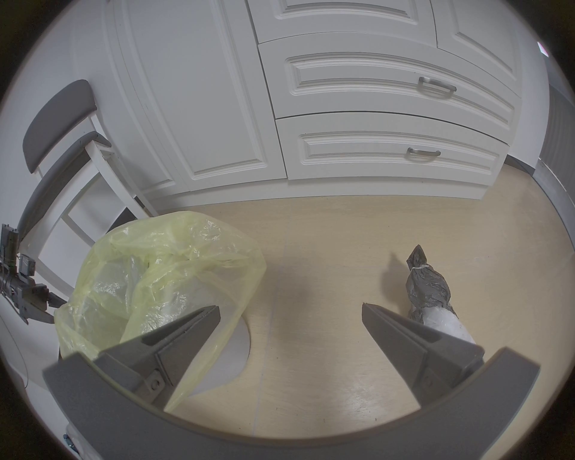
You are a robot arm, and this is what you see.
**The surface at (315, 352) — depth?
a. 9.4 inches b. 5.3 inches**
a.

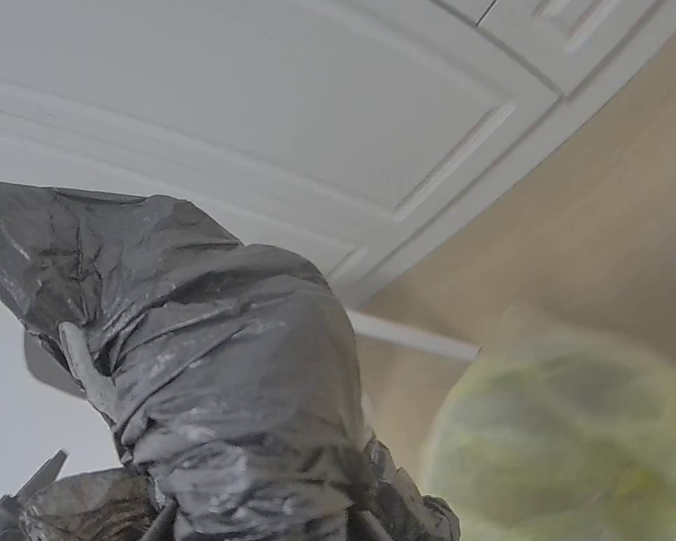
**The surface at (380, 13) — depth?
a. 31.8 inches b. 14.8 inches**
b.

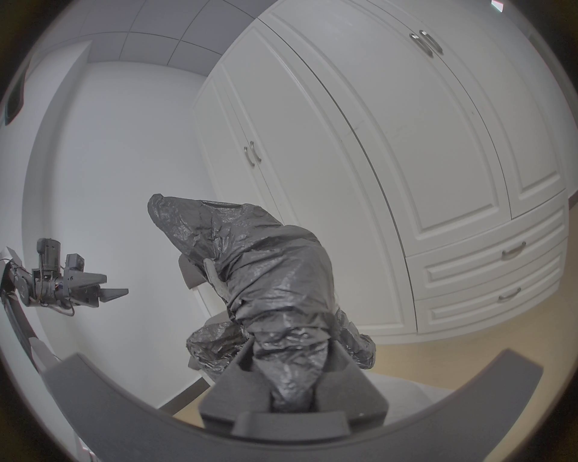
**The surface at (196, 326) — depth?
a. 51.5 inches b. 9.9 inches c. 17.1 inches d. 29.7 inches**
d.

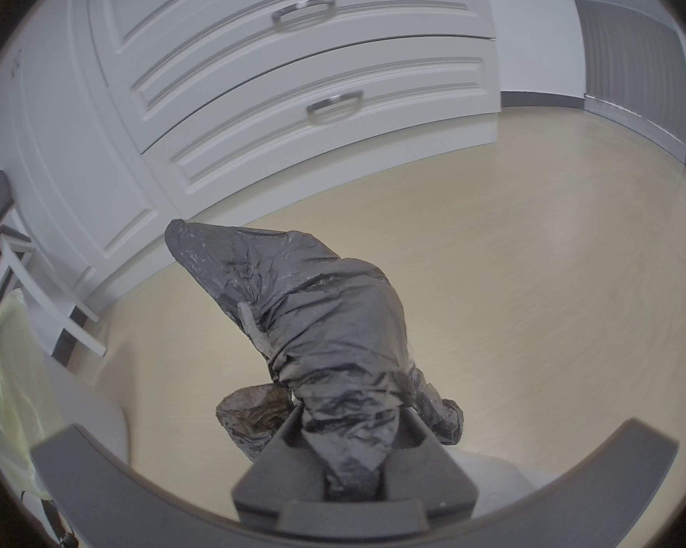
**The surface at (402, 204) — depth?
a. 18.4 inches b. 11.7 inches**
b.

